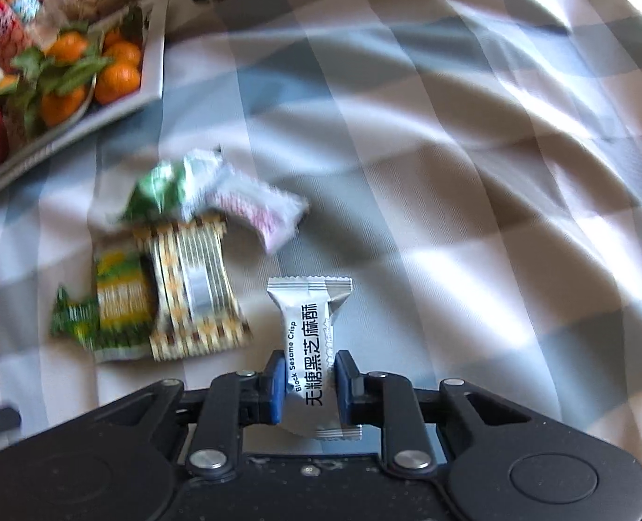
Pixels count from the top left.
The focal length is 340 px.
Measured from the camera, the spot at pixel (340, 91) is 0.221m away.
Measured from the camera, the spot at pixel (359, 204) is 0.191m away.
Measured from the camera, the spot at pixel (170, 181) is 0.179m away.
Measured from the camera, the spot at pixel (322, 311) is 0.129m away.
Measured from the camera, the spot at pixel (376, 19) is 0.231m away.
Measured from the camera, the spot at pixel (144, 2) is 0.291m away.
